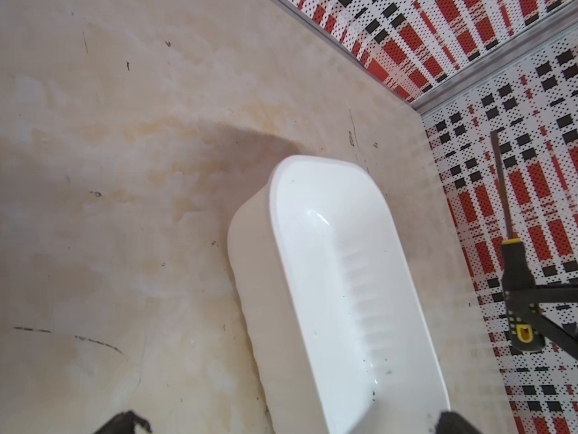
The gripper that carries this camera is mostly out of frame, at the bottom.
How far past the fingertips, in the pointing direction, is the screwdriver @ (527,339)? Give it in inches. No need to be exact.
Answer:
About 6 in along the axis.
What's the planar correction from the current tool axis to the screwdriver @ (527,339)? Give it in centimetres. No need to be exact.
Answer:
Move 22 cm right and 10 cm down.
